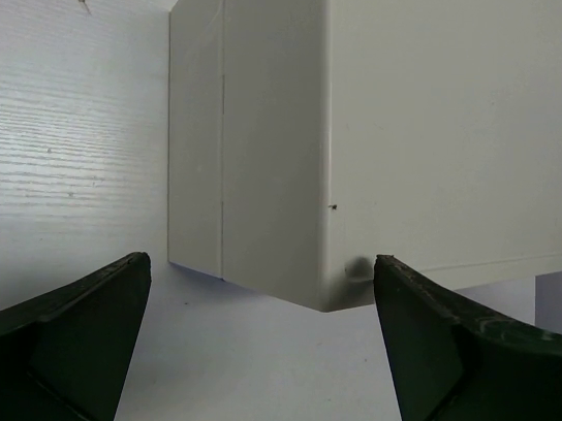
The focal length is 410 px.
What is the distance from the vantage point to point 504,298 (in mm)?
520

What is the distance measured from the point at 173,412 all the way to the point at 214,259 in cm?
13.6

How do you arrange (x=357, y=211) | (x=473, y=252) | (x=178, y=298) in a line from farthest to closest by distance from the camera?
(x=178, y=298) → (x=473, y=252) → (x=357, y=211)

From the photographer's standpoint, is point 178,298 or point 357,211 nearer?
point 357,211

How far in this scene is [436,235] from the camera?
17.6 centimetres

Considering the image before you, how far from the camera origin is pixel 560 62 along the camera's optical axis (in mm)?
248

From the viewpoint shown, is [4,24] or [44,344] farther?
[4,24]

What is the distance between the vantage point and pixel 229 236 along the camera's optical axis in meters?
0.193

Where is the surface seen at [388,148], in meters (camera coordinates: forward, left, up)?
(0.159, -0.042, 0.024)

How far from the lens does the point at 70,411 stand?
0.093 meters

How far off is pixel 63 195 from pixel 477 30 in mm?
238

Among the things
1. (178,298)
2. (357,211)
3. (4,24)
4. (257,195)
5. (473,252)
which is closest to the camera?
(357,211)

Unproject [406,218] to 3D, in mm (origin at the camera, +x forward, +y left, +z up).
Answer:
(165, -51, -3)

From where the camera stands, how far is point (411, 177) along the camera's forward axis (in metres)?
0.167

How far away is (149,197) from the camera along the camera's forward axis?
0.863 feet

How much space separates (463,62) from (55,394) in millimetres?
201

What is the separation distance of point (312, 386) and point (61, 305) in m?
0.290

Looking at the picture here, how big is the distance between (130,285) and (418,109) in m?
0.131

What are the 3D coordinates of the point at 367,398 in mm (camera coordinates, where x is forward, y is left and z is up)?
(377, -81, -177)

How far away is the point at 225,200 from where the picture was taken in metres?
0.197

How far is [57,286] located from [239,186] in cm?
13.3

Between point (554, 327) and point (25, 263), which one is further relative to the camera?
point (554, 327)

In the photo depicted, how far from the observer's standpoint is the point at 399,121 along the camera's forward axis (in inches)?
6.39
